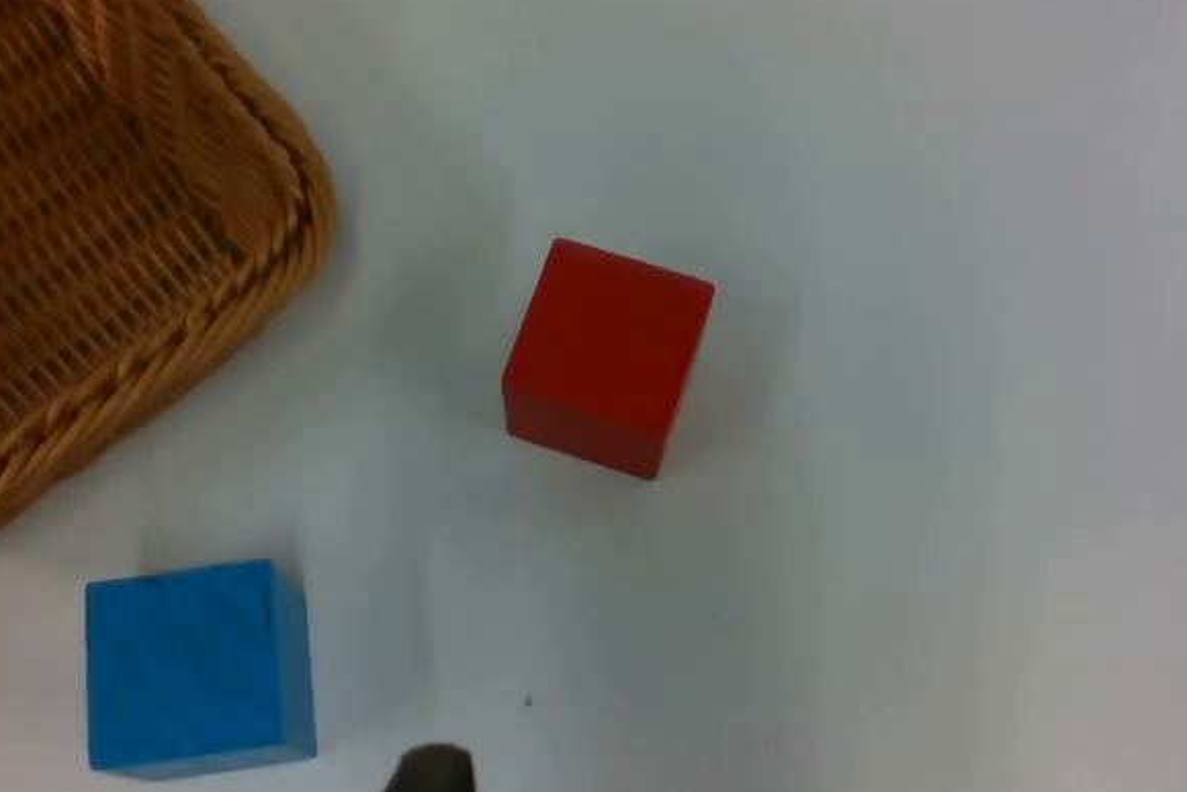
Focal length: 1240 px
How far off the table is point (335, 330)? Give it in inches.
0.0
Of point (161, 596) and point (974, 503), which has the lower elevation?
point (974, 503)
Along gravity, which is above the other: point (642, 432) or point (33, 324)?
point (642, 432)
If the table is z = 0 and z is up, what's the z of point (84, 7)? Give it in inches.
1.4
